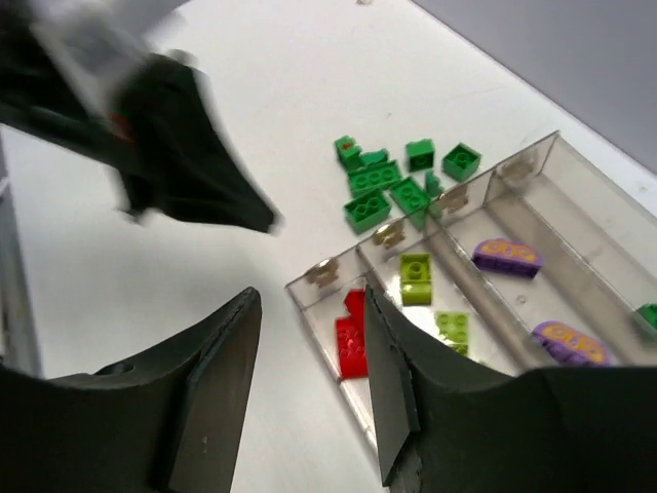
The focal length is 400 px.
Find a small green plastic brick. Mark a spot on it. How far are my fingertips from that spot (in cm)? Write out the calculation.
Where the fingertips would meet: at (311, 297), depth ≈ 14.9 cm
Small green plastic brick: at (462, 161), depth ≈ 46.4 cm
Ahead = object depth - fingertip depth = 46.4 - 14.9 = 31.5 cm
Right of the fingertips ≈ 16.1 cm
Down from the fingertips ≈ -12.1 cm
Straight-line distance = √(ahead² + right² + down²) = √(31.5² + 16.1² + (-12.1)²) = 37.4 cm
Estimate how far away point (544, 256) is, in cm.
39.5
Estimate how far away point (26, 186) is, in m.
0.623
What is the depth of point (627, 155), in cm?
45.1
